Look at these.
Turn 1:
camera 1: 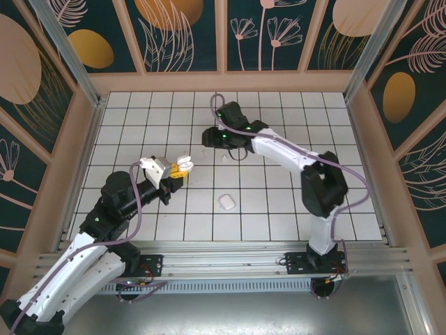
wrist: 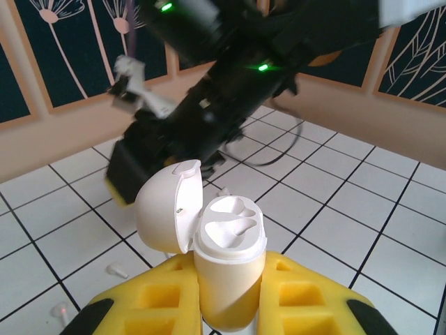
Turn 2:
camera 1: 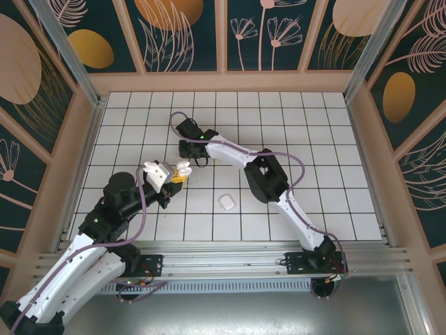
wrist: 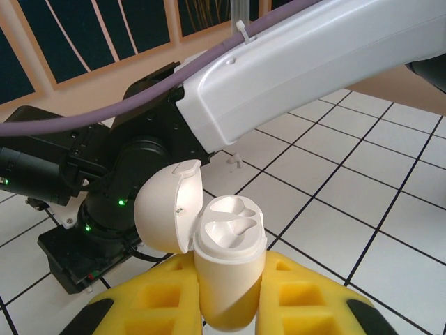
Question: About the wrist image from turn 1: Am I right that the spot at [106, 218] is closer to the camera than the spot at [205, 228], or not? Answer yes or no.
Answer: No

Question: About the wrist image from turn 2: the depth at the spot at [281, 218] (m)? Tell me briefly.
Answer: Depth: 0.413 meters.

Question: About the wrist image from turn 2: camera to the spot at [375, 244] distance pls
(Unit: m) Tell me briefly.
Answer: Maybe 0.370 meters.

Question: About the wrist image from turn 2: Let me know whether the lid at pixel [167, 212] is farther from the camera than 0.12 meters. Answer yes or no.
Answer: No

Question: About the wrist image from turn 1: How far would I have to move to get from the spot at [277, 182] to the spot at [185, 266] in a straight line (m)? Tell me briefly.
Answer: 0.502 meters

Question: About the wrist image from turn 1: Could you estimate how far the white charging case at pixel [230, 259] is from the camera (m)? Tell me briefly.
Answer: 0.071 meters from the camera.

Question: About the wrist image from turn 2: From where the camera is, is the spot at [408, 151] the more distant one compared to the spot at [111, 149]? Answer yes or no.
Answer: Yes

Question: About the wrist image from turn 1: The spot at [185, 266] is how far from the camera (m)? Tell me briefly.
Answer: Roughly 0.077 meters from the viewpoint.

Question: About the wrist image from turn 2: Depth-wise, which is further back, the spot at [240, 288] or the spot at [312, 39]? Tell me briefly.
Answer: The spot at [312, 39] is deeper.

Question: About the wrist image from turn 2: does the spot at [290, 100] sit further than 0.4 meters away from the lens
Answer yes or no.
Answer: No

